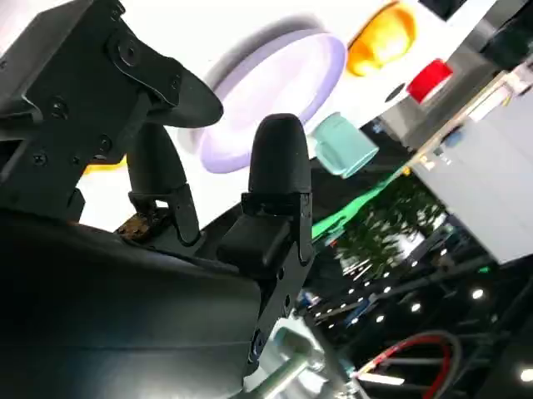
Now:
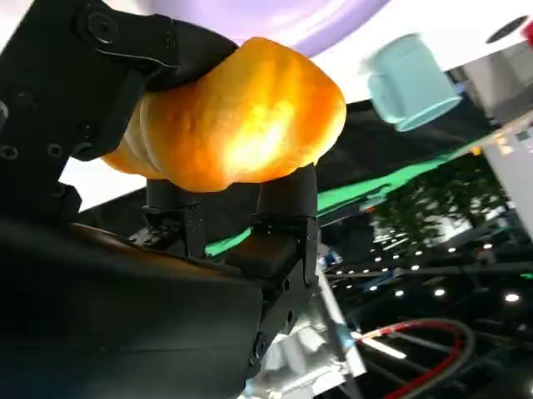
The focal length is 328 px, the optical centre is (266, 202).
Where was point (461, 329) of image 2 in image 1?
[445, 338]
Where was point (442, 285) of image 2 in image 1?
[416, 300]
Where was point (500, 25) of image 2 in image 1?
[390, 92]
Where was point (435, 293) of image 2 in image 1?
[412, 308]
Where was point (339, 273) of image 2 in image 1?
[318, 314]
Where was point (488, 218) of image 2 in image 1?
[435, 226]
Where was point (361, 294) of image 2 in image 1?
[345, 330]
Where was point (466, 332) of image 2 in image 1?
[450, 339]
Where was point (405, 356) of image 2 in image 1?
[403, 380]
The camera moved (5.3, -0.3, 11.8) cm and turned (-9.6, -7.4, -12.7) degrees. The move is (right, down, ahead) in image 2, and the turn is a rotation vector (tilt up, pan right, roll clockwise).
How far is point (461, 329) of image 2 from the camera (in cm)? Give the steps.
In image 1: (445, 338)
Lens distortion: small
With the camera's turn undone = (445, 338) rotated by (9.6, 7.4, 12.7) degrees = (460, 325)
Parallax in y = 325 − 329 = -4 px, too small to triangulate
Depth ≈ 394.1 cm
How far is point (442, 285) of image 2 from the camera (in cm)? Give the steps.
In image 1: (416, 300)
Lens distortion: small
With the camera's turn undone = (416, 300) rotated by (9.6, 7.4, 12.7) degrees = (442, 283)
Parallax in y = 283 − 285 = -2 px, too small to triangulate
Depth ≈ 418.5 cm
